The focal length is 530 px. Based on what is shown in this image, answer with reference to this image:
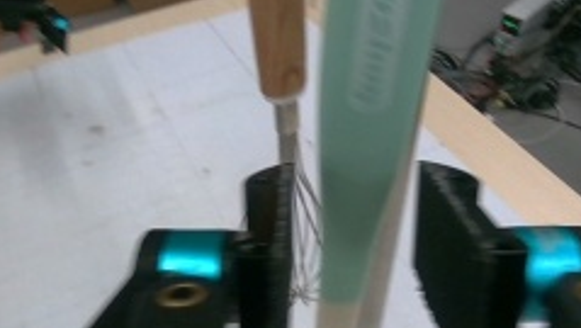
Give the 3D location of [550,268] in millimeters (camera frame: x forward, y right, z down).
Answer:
(75, 38, 15)

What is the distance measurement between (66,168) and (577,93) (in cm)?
158.4

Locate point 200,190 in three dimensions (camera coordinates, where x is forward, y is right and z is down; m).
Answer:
(0.553, -0.094, 0.029)

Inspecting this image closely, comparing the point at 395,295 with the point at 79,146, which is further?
the point at 79,146

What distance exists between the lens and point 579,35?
5.311 feet

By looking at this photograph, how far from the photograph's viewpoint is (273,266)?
3.07 inches

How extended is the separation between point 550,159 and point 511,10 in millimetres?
563

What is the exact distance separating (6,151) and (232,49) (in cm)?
31.1

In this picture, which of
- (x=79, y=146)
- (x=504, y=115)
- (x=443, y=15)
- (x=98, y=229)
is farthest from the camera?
(x=443, y=15)

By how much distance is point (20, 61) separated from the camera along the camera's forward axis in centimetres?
74.1

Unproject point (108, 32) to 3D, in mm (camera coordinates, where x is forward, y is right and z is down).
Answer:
(805, -273, -196)

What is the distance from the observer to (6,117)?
65.4 cm

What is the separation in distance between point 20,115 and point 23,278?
0.824ft

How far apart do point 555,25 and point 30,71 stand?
1.704 m

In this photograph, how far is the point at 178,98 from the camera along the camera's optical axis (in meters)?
0.666

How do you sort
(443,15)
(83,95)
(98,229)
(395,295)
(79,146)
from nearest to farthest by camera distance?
(395,295) → (98,229) → (79,146) → (83,95) → (443,15)

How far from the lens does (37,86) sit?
2.287 feet

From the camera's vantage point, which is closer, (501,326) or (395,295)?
(501,326)

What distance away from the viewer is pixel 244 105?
0.650 m

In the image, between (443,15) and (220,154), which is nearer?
(220,154)

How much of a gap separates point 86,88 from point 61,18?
0.485 ft

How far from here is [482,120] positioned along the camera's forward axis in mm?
637

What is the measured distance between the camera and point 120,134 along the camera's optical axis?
62.1 centimetres
